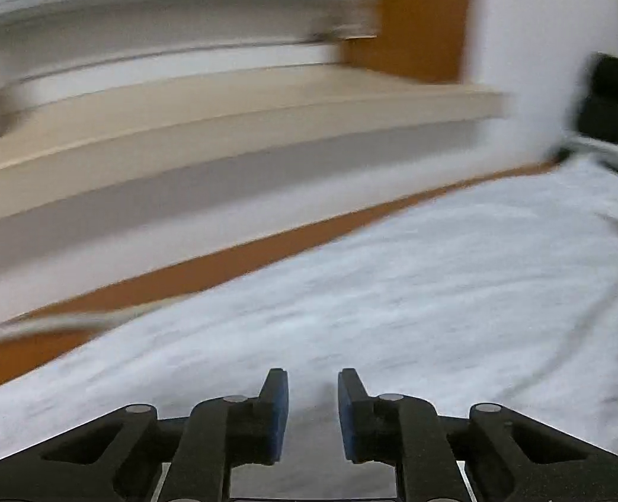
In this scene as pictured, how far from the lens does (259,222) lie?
0.337m

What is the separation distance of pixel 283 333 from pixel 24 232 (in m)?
0.171

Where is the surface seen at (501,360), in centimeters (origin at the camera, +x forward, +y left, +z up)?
(23.7, -11.3, -6.3)

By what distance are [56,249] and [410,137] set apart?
0.306 metres

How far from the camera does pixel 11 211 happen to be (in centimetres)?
18.5

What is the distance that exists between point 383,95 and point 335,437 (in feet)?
0.779

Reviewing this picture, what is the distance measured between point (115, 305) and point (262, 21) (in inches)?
10.53

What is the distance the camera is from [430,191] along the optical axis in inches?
17.27

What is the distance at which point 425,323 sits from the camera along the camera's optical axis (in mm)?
262

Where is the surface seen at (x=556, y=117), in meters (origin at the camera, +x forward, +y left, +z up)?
(0.539, -0.348, 0.193)

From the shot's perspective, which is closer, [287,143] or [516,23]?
[287,143]

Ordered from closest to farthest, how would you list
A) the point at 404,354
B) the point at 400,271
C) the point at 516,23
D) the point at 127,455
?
the point at 127,455 < the point at 404,354 < the point at 400,271 < the point at 516,23

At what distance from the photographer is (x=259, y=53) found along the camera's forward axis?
0.373 meters

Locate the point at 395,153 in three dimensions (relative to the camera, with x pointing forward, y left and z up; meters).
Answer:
(0.387, -0.077, 0.088)

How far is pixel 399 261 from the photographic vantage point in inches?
12.60

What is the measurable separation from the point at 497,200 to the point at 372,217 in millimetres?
145

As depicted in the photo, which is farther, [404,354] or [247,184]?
[247,184]

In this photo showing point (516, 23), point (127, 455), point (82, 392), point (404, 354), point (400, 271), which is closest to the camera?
point (127, 455)

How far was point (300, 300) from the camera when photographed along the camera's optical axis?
0.901ft

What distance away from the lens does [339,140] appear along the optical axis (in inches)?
13.60

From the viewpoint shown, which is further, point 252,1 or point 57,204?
point 252,1

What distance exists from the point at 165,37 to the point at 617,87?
63.2 centimetres

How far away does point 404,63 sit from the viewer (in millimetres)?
368
